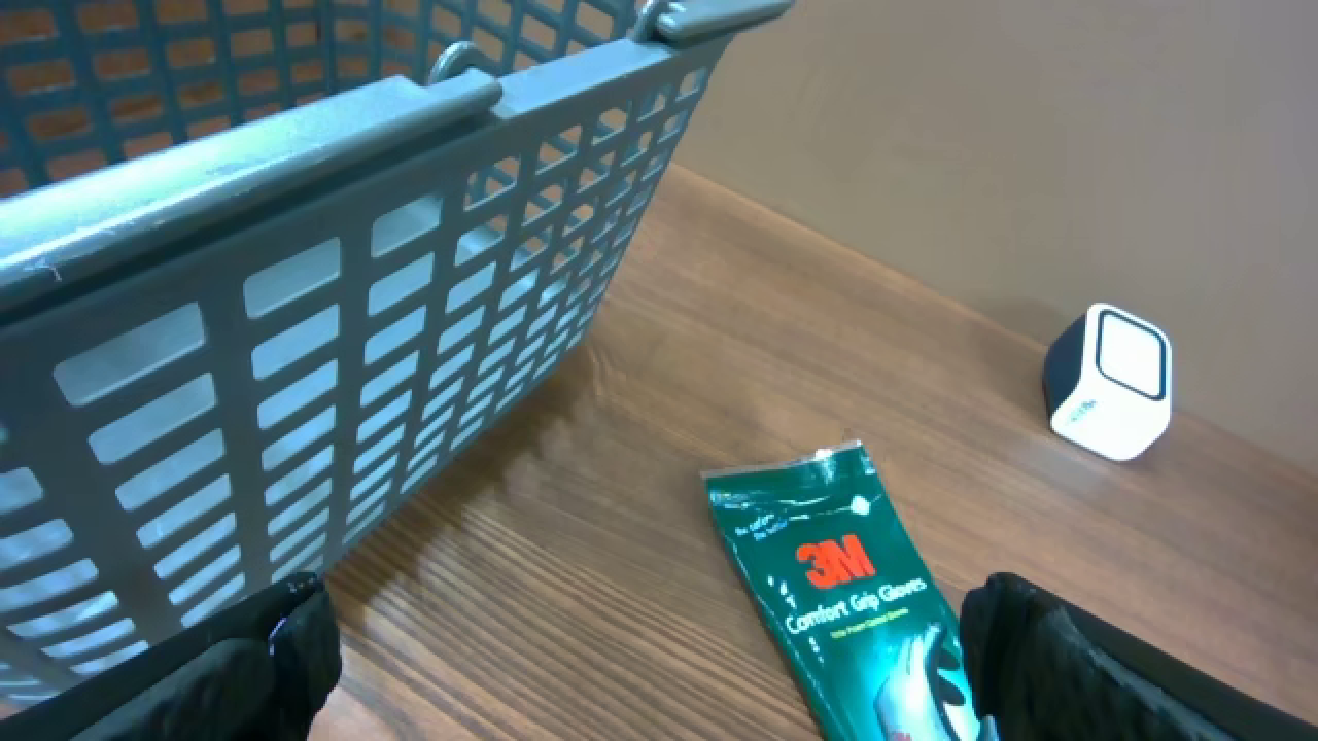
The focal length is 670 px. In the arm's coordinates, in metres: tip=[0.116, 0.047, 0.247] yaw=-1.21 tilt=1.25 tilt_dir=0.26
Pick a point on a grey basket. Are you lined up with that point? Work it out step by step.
Grey basket: pixel (186, 338)
Where the gripper would land, going straight down: below the image
Gap right in the image ~ -0.099 m
Gap up in the image ~ 0.068 m
Image right, in the arm's axes = (cos(yaw), sin(yaw)) = (cos(-1.21), sin(-1.21)) = (0.353, -0.936)
Image up, in the arm's axes = (-sin(yaw), cos(yaw)) = (0.936, 0.353)
Move = gap right * image right + gap up * image up = -0.099 * (0.353, -0.936) + 0.068 * (0.936, 0.353) = (0.029, 0.117) m
New position = tip + move = (0.116, 0.047) + (0.029, 0.117) = (0.145, 0.164) m
Length of the move = sqrt(0.029**2 + 0.117**2) = 0.121 m
Lined up (within 0.02 m)? 0.121 >= 0.02, so no
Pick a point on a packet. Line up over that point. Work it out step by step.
Packet: pixel (857, 616)
Where the gripper would land, going straight down: below the image
Gap right in the image ~ 0.208 m
Gap up in the image ~ 0.135 m
Image right, in the arm's axes = (cos(yaw), sin(yaw)) = (cos(-1.21), sin(-1.21)) = (0.353, -0.936)
Image up, in the arm's axes = (-sin(yaw), cos(yaw)) = (0.936, 0.353)
Move = gap right * image right + gap up * image up = 0.208 * (0.353, -0.936) + 0.135 * (0.936, 0.353) = (0.200, -0.147) m
New position = tip + move = (0.116, 0.047) + (0.200, -0.147) = (0.316, -0.100) m
Length of the move = sqrt(0.200**2 + (-0.147)**2) = 0.248 m
Lined up already (within 0.02 m)? 0.248 >= 0.02, so no
